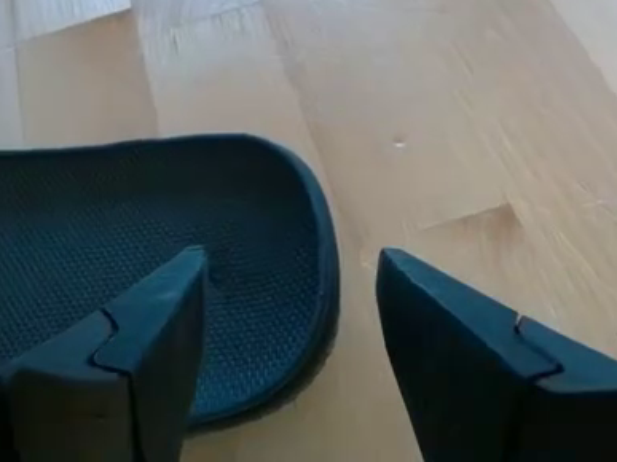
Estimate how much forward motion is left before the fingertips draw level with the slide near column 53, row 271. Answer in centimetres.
2.5
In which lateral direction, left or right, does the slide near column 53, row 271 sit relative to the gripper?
left
